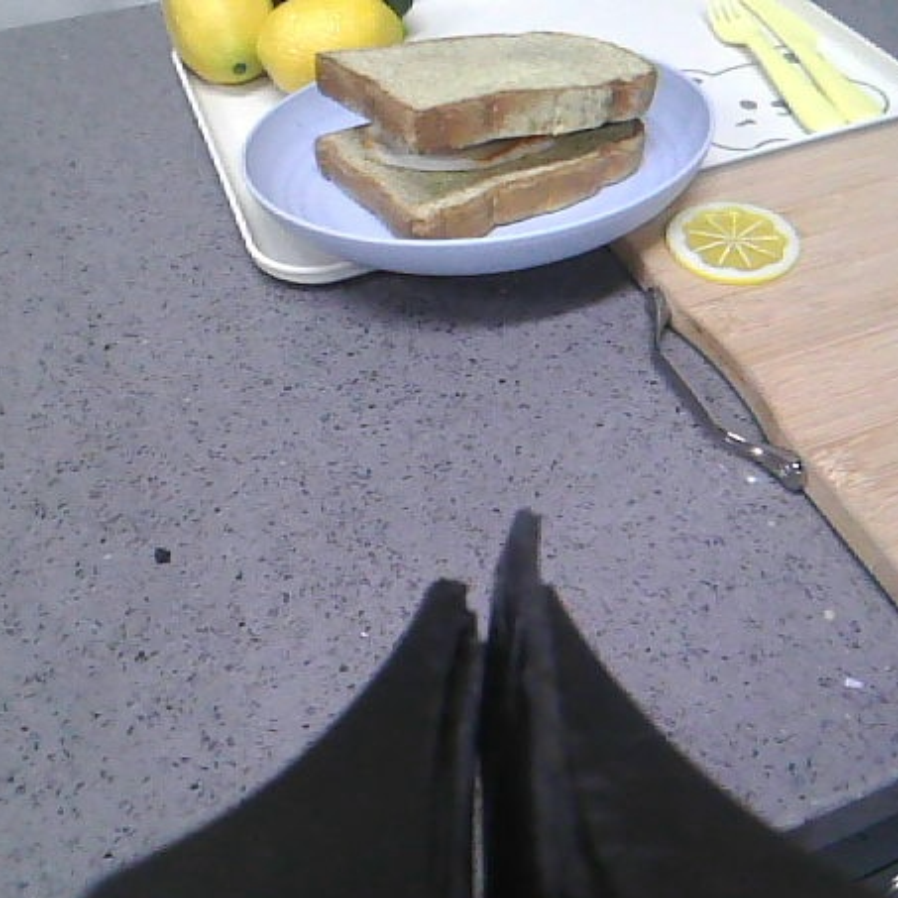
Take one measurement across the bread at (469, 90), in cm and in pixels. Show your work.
True size ≈ 14.0 cm
Edges: (348, 106), (653, 68)
Size in pixels = sqrt((653 - 348)^2 + (106 - 68)^2) = 307 px
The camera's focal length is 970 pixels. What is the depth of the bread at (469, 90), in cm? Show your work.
Depth = focal length * true size / size in pixels = 970 * 14.0 / 307 = 44.2 cm
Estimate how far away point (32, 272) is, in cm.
46.9
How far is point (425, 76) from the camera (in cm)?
42.7
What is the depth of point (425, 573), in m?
0.34
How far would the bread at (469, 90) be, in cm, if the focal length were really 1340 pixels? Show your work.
Depth = focal length * true size / size in pixels = 1340 * 14.0 / 307 = 61.1 cm
